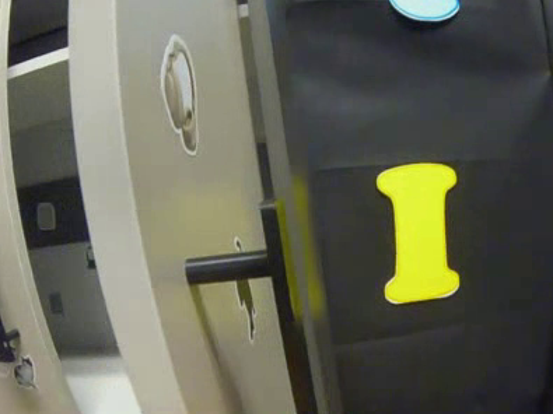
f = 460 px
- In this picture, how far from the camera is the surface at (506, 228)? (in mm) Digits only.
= 820
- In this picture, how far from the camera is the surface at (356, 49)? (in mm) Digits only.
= 800
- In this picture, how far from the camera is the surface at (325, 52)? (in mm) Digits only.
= 800
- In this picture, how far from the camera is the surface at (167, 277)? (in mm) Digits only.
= 123
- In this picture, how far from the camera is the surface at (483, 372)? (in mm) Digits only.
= 842
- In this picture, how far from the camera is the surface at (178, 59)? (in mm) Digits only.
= 168
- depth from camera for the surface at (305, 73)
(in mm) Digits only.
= 801
